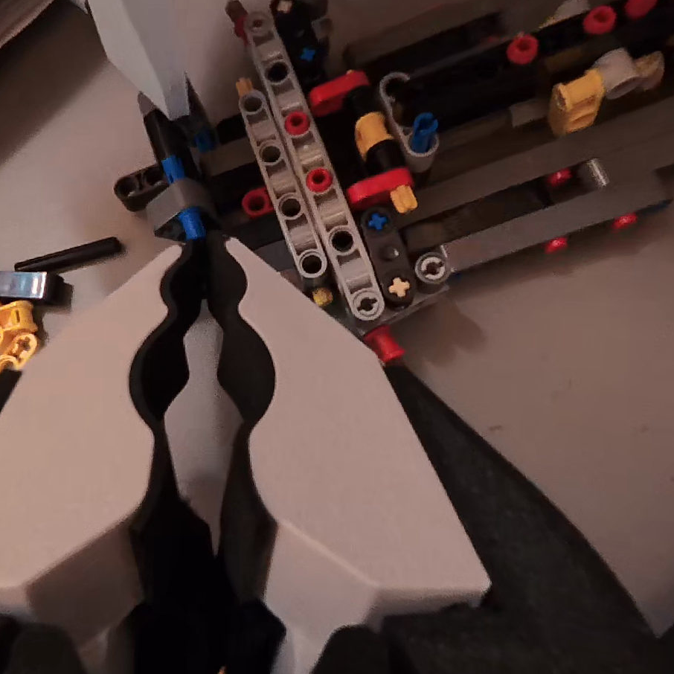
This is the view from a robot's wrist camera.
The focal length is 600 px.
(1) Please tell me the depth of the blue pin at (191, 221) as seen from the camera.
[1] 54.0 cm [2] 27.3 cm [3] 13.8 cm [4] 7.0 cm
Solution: 3
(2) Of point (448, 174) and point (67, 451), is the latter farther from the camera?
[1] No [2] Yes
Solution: 1
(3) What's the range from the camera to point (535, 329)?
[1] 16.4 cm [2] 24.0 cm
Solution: 1
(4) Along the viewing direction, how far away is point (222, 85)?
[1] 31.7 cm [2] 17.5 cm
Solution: 2
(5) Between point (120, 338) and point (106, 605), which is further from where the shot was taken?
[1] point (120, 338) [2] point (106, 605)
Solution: 1
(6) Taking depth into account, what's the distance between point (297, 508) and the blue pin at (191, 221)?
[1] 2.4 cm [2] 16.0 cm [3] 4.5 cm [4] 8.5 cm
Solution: 4
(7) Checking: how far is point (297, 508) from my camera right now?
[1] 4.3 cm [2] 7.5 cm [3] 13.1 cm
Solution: 2
